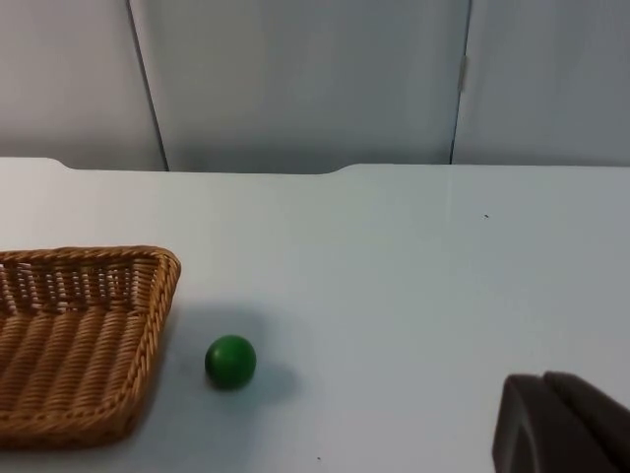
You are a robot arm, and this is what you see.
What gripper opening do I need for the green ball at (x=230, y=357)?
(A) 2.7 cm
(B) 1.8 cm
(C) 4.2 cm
C
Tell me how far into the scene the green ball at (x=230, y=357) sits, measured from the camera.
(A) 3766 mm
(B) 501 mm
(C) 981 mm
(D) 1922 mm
B
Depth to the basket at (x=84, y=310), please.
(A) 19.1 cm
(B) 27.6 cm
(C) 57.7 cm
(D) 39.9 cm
C
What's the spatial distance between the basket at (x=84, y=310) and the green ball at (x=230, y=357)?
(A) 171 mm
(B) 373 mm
A
